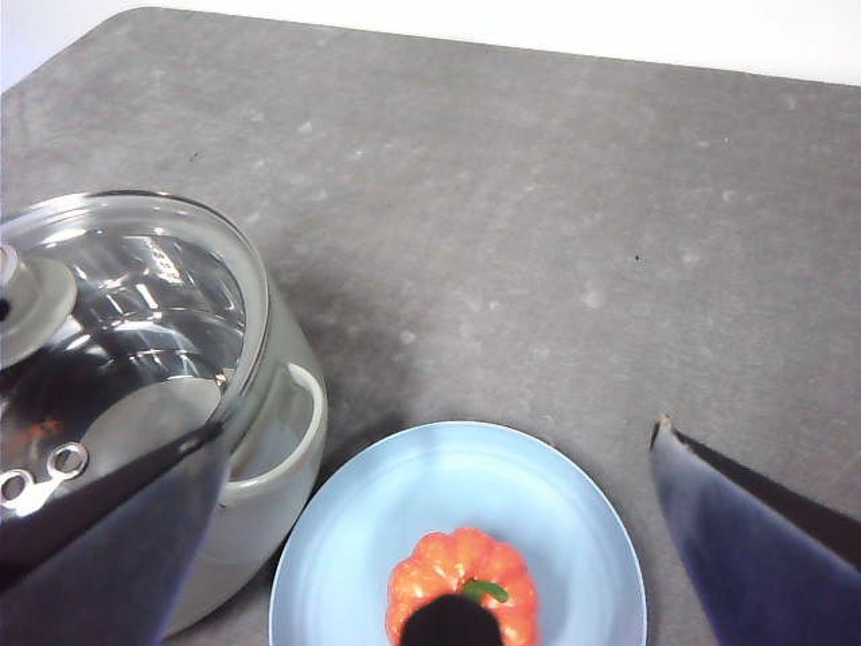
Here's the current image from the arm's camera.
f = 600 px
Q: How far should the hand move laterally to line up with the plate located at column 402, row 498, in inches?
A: Measured left/right from the fingertips, the plate located at column 402, row 498 sits 0.9 inches to the left.
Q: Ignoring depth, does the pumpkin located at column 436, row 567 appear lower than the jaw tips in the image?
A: Yes.
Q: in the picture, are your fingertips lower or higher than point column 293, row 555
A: In the picture, the fingertips appear higher than point column 293, row 555.
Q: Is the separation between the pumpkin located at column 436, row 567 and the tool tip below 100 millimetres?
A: no
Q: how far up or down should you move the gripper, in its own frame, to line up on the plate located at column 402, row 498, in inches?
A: The gripper's vertical error to the plate located at column 402, row 498, expressed in its own frame, is 6.7 inches down.
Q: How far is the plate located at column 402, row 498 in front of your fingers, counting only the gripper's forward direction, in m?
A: To be level with the plate located at column 402, row 498, the gripper must still advance 0.201 metres.
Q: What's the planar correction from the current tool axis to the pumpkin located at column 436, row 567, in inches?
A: To line the gripper up with the pumpkin located at column 436, row 567 in its own frame, it should move 0.1 inches to the left and 5.9 inches down.
